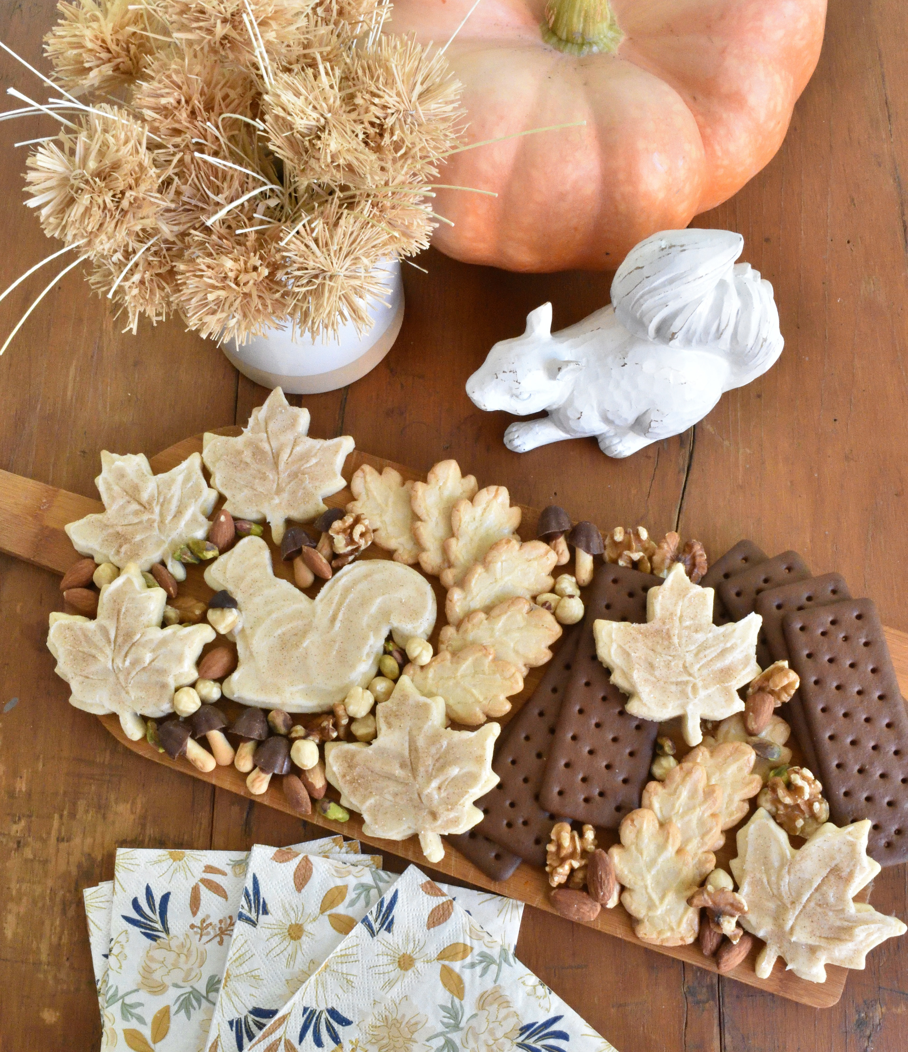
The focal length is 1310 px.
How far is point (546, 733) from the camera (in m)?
0.59
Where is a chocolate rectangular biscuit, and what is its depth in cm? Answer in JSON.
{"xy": [600, 718], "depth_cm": 58.6}
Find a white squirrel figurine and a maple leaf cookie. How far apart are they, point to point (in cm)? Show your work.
White squirrel figurine: at (637, 349), depth ≈ 58.0 cm
Maple leaf cookie: at (415, 772), depth ≈ 57.7 cm
Offset in the image plane ≈ 21.2 cm
Depth offset = 58.0 - 57.7 = 0.3 cm
Straight-line distance = √(offset in the image plane² + depth offset²) = √(21.2² + 0.3²) = 21.2 cm
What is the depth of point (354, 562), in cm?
62.0
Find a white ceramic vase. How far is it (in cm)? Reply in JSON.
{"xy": [325, 353], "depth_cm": 63.3}
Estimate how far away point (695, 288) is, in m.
0.54
